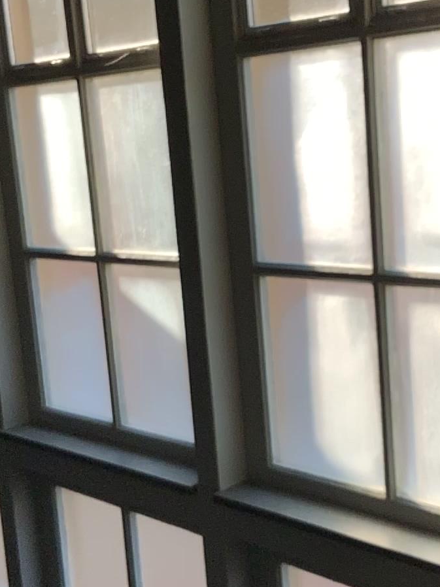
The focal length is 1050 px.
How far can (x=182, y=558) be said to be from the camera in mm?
4718

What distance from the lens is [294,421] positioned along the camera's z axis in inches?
166

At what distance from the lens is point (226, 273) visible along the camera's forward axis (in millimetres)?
4216

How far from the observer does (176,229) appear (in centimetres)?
426

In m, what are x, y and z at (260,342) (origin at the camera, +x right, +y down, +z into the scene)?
(0.17, 0.20, 4.28)

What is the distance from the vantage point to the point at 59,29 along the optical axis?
4.79 metres

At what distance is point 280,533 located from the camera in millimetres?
4054

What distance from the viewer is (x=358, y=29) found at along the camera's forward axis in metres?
3.51

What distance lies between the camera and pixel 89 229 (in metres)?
5.00

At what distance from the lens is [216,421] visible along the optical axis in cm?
428

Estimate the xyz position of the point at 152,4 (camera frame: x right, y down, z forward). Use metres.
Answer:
(-0.26, -1.13, 4.16)
